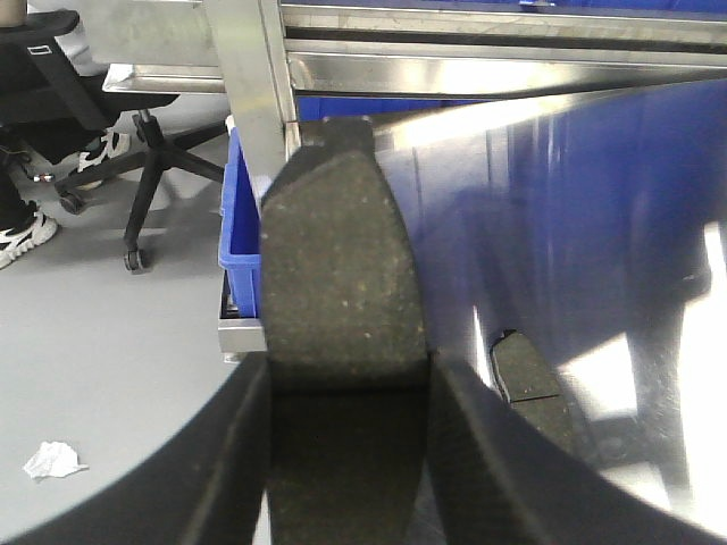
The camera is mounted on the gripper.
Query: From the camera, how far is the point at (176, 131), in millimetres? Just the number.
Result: 1837
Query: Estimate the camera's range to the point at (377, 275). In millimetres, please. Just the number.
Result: 113
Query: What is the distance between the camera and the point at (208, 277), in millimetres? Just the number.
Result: 1470
